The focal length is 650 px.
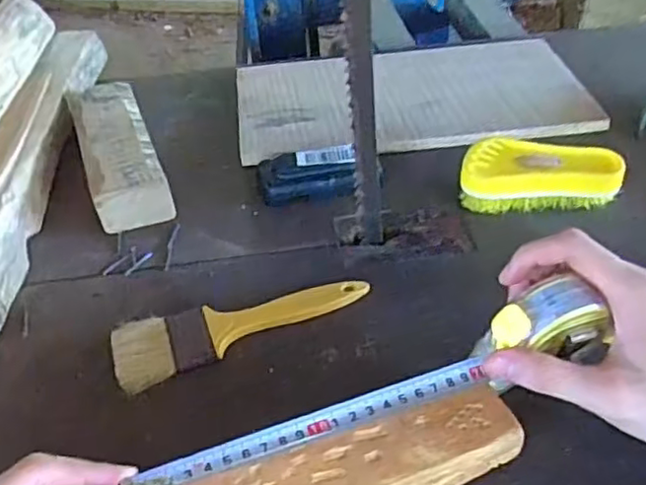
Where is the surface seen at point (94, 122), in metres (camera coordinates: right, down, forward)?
(-0.207, -0.108, 0.587)

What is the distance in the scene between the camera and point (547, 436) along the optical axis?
364 millimetres

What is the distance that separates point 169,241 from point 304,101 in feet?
0.70

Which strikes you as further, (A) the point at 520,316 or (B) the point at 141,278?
(B) the point at 141,278

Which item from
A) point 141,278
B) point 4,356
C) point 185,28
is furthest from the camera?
point 185,28

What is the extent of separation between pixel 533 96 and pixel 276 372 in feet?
1.31

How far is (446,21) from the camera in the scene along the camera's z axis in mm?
871

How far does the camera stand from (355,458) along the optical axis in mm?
327

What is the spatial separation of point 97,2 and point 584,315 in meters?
2.62

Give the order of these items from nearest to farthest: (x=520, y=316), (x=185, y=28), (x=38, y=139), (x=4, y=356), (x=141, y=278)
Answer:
1. (x=520, y=316)
2. (x=4, y=356)
3. (x=141, y=278)
4. (x=38, y=139)
5. (x=185, y=28)

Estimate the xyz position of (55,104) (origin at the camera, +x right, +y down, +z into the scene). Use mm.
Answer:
(-255, -131, 621)

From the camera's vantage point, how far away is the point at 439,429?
34.1cm

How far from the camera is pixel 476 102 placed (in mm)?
640

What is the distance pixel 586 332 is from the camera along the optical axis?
34.5cm

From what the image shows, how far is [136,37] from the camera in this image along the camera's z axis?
239.3 centimetres

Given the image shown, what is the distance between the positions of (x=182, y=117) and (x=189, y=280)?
0.22m

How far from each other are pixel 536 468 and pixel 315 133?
0.36 m

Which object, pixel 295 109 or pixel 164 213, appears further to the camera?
pixel 295 109

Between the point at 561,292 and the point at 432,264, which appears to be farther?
the point at 432,264

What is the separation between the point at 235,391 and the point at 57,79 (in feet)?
1.34

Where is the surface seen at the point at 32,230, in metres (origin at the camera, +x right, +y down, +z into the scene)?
(-0.238, -0.010, 0.532)

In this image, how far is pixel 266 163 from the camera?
0.56 m

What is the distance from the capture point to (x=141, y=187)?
517 mm
